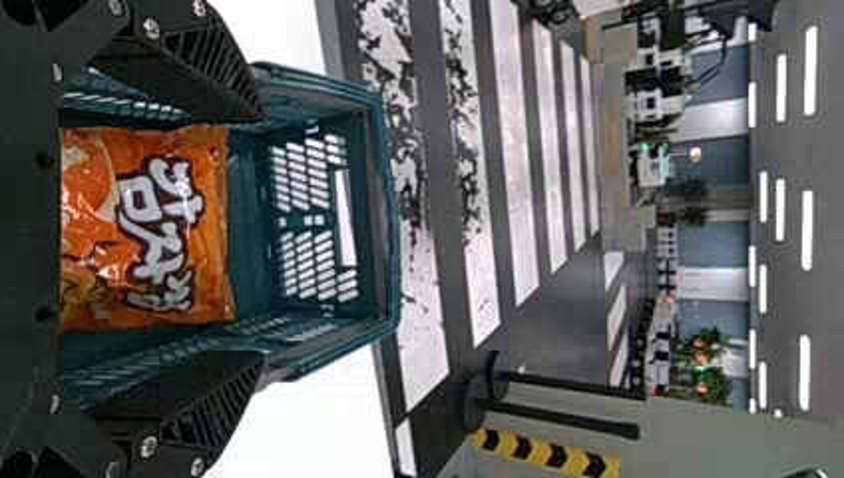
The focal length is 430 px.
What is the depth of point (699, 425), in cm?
236.8
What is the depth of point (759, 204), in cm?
1014.9
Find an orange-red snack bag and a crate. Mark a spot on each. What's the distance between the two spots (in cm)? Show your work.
Orange-red snack bag: pixel (144, 241), depth ≈ 27.0 cm
Crate: pixel (315, 273), depth ≈ 41.8 cm
Offset across the image ≈ 7.9 cm
Depth offset = 41.8 − 27.0 = 14.8 cm
Straight-line distance = √(offset across the image² + depth offset²) = √(7.9² + 14.8²) = 16.8 cm
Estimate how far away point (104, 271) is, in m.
0.25
